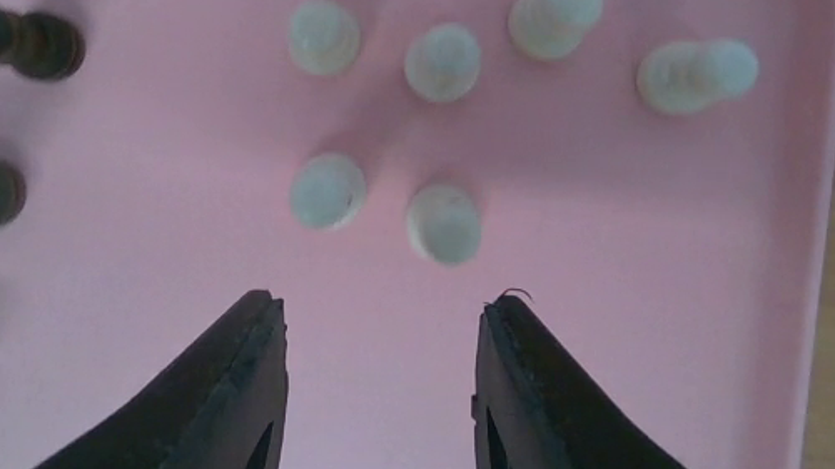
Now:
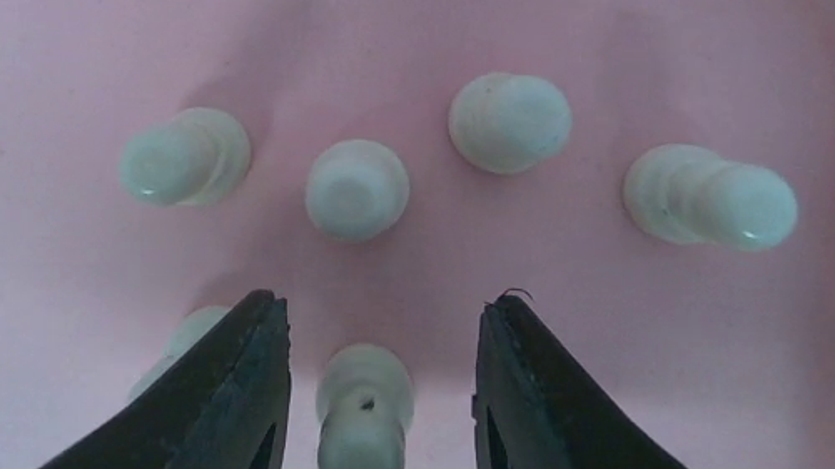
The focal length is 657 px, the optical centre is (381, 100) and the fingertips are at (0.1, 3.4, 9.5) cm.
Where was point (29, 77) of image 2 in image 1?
out of view
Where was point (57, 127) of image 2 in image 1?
[216, 18]
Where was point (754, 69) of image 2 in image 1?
out of view
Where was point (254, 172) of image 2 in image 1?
[364, 55]
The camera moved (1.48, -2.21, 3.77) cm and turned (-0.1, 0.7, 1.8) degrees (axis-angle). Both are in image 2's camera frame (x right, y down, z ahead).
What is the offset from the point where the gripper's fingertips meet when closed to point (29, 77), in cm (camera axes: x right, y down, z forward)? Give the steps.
Match in image 1: out of view, so can't triangulate
Depth ≈ 11.0 cm
Right of the camera = (x - centre x) × depth / focal length = (29 - 381) × 11.0 / 657 = -5.9 cm
Down from the camera = (y - centre y) × depth / focal length = (77 - 100) × 11.0 / 657 = -0.4 cm
Offset = (right, down, depth) - fingertips = (-5.9, -0.4, 11.0) - (0.1, 3.4, 9.5) = (-6.0, -3.8, 1.5) cm
Between the fingers? no
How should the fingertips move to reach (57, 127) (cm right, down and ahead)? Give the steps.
Match in image 1: (216, 18)
Lens distortion: small
Corrected for the turn = (216, 18) rotated by (0.1, -0.7, -1.8) degrees = (205, 22)
Disparity in x = 205 - 57 = 148 px
Pixels from centre = 205 - 381 = -176 px
Depth = (focal length × move right - pixels from centre × move ahead) / disparity = (657 × 1.48 - (-176) × 3.77) / 148 = (972.36 - (-663.52)) / 148 = 1635.88 / 148 = 11.1 cm
Right of the camera = (x - centre x) × depth / focal length = (57 - 381) × 11.1 / 657 = -5.5 cm
Down from the camera = (y - centre y) × depth / focal length = (127 - 100) × 11.1 / 657 = 0.5 cm
Offset = (right, down, depth) - fingertips = (-5.5, 0.5, 11.1) - (0.1, 3.4, 9.5) = (-5.6, -2.9, 1.6) cm
Between the fingers? no
